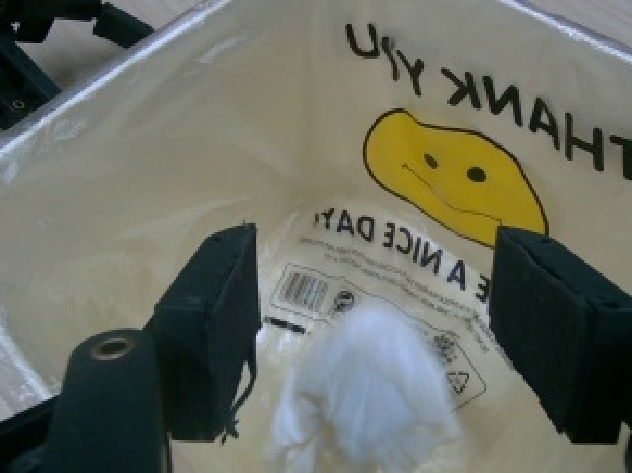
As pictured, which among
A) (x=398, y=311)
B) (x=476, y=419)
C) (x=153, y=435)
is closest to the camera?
(x=153, y=435)

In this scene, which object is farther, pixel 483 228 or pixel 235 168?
pixel 483 228

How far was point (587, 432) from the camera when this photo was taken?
7.1 cm

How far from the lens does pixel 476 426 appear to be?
20.7 cm

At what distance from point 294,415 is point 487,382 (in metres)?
0.091

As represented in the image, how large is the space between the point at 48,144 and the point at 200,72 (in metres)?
0.050

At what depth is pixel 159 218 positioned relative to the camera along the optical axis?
170 millimetres

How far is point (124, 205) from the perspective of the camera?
0.153m

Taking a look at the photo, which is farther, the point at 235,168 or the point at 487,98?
the point at 235,168

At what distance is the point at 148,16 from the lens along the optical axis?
0.367 m

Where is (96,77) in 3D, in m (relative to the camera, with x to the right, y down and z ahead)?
(-0.059, -0.043, 0.129)

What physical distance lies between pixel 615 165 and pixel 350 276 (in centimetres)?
13.5

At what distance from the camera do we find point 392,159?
21.9cm

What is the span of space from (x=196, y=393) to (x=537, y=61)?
0.449ft

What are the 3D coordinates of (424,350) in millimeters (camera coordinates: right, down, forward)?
(51, 53, 219)

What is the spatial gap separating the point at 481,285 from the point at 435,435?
7.9 cm

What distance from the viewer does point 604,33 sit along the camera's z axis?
0.341 meters

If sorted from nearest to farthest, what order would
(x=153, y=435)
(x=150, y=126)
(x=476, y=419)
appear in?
1. (x=153, y=435)
2. (x=150, y=126)
3. (x=476, y=419)

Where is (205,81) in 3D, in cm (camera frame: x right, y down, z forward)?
(-3.6, -5.0, 15.3)

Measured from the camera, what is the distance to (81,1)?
29.9 cm

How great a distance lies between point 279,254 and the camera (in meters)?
0.250

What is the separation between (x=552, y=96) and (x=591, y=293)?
0.100 meters
